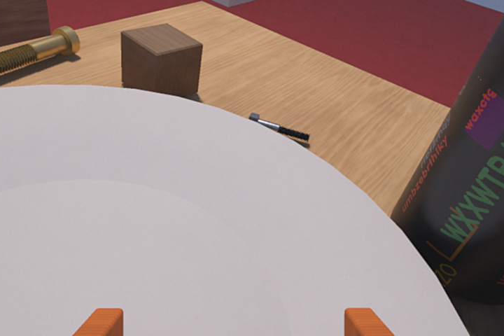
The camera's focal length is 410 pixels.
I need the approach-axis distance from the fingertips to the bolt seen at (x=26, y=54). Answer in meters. 0.140
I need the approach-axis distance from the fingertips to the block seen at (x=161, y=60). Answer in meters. 0.121
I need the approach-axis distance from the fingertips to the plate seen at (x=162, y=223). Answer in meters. 0.059
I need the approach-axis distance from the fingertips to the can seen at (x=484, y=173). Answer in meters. 0.027
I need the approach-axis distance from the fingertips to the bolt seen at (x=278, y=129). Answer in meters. 0.131
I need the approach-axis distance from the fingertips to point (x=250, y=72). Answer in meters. 0.199
